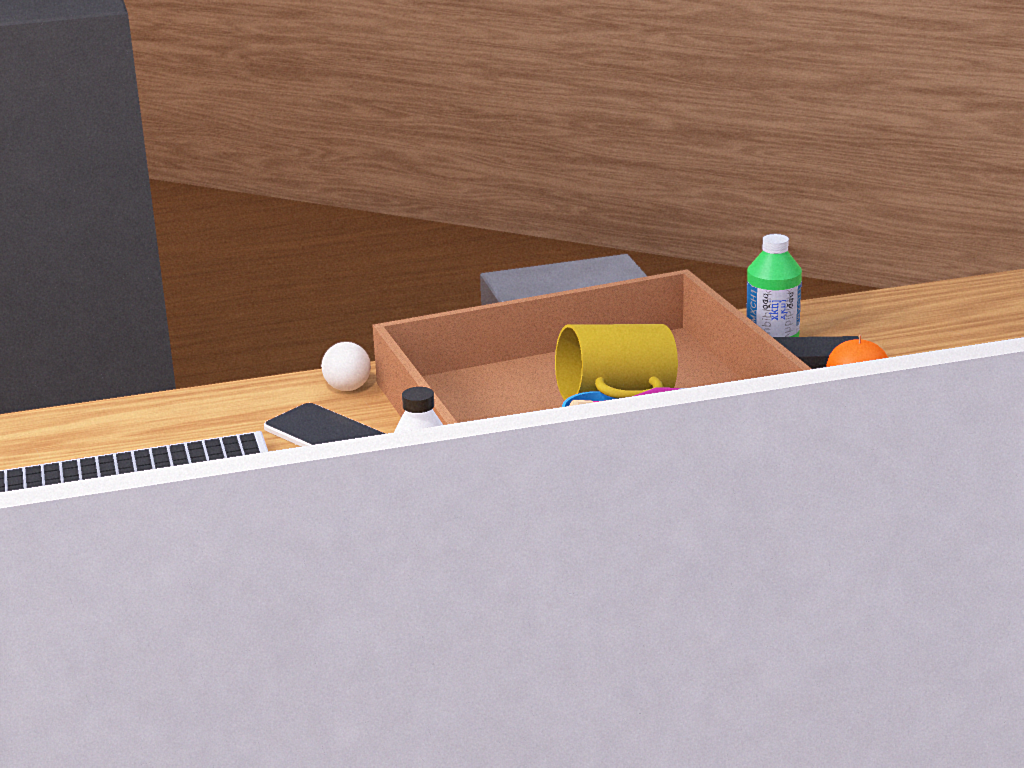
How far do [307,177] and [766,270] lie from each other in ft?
11.285

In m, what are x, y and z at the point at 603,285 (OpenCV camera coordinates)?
(0.110, -0.118, 2.153)

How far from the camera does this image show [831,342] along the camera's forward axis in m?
2.106

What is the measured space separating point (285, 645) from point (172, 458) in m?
0.794

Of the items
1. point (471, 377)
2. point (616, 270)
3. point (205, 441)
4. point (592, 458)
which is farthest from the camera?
point (616, 270)

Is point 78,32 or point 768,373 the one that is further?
point 78,32

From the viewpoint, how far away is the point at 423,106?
5106 mm

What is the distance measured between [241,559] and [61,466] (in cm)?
85.1

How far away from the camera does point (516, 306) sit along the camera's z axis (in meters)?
2.116

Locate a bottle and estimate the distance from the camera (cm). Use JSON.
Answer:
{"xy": [775, 289], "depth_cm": 211.6}

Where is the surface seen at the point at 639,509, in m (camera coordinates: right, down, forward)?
(0.084, 0.083, 1.183)

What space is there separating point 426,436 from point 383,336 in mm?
921

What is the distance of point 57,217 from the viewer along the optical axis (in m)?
2.785

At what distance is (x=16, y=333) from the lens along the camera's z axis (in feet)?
9.335

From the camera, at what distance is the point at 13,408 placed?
2.896 m

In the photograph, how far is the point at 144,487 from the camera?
108.2 cm

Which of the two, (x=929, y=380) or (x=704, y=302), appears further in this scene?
(x=704, y=302)

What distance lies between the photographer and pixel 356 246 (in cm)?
508.8
